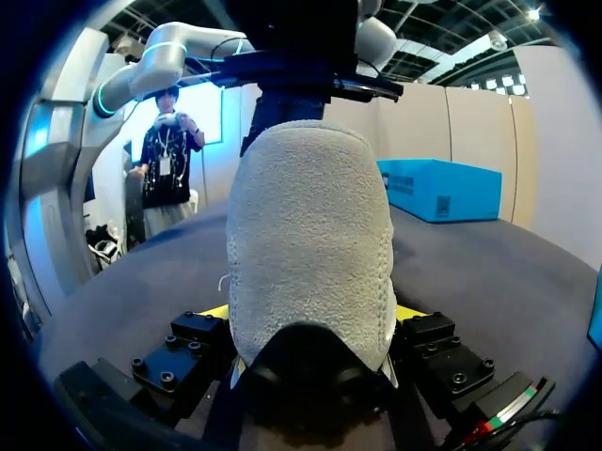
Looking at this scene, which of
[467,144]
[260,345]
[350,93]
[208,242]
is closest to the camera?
[260,345]

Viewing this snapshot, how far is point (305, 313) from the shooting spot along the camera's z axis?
7.0cm

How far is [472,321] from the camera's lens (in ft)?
0.38

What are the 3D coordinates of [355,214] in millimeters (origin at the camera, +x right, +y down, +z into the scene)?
(17, -7, 79)

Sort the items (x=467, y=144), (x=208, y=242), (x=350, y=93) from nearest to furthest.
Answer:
(x=350, y=93)
(x=208, y=242)
(x=467, y=144)

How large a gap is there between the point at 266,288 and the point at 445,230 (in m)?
0.38

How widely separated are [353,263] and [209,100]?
2041 millimetres

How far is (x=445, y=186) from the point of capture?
0.36 meters

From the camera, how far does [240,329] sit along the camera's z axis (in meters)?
0.07

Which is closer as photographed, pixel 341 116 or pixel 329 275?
pixel 329 275

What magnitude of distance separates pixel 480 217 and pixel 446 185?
0.17 meters

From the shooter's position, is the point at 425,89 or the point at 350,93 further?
the point at 425,89

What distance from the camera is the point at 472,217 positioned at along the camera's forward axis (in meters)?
0.39

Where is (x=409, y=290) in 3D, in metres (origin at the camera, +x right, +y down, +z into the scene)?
(0.094, 0.059, 0.173)

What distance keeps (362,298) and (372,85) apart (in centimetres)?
12.1

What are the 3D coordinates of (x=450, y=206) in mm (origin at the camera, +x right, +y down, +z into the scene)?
(313, -57, 376)

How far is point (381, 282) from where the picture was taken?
0.257 ft

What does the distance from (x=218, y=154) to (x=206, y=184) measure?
0.31 m

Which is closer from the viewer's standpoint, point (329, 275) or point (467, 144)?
point (329, 275)

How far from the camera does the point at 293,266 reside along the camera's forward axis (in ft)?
0.25

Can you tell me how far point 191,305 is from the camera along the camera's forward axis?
0.509 feet

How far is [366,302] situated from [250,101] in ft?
7.24

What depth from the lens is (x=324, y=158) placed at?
0.257ft
